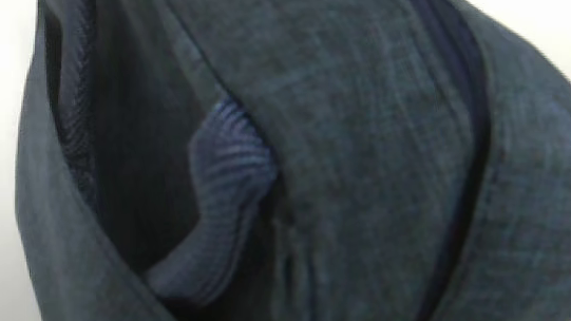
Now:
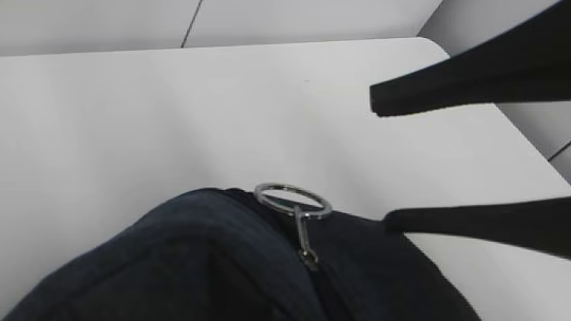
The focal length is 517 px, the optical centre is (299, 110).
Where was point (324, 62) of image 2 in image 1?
out of view
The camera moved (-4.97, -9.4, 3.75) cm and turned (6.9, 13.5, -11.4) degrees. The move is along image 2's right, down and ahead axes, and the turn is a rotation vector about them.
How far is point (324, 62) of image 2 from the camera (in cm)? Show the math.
Match in image 1: out of view, so can't triangulate
Depth ≈ 59.1 cm
